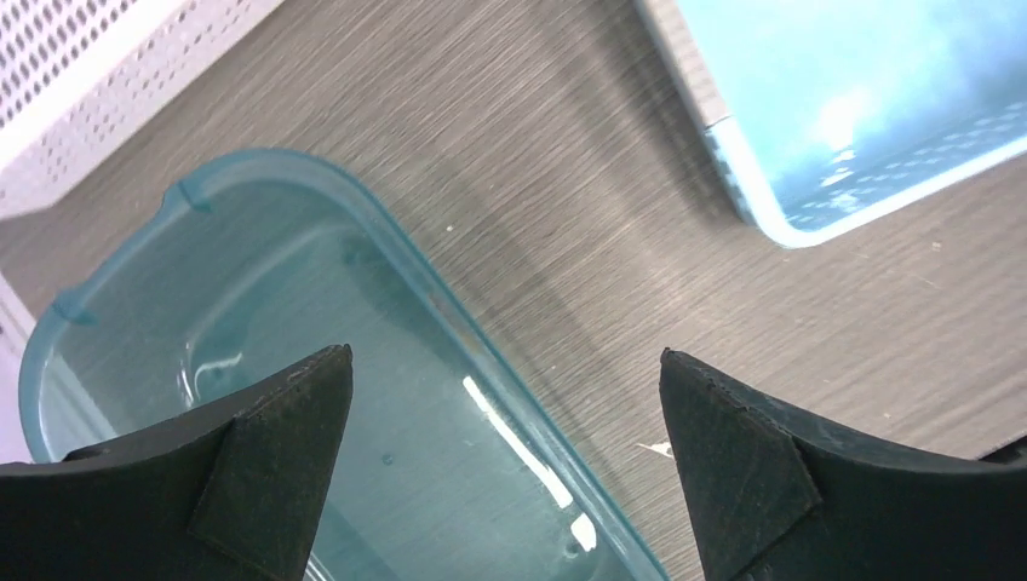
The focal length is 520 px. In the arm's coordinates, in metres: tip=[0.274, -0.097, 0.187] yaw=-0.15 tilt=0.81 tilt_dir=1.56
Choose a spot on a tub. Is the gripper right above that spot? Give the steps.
Tub: pixel (303, 315)
Spot straight below the gripper: (551, 302)
Error right in the picture ≈ -0.164 m
Error up in the picture ≈ -0.010 m
Picture right, in the arm's axes = (cos(yaw), sin(yaw)) = (cos(-0.15), sin(-0.15)) = (0.989, -0.149)
Picture up, in the arm's axes = (-sin(yaw), cos(yaw)) = (0.149, 0.989)
Move = error right · picture right + error up · picture up = -0.164 · (0.989, -0.149) + (-0.010) · (0.149, 0.989) = (-0.164, 0.015) m
Target = tip + move = (0.274, -0.097) + (-0.164, 0.015) = (0.110, -0.082) m
Length of the move = √((-0.164)² + 0.015²) = 0.165 m
Lined up (within 0.02 m)? 0.165 ≥ 0.02, so no
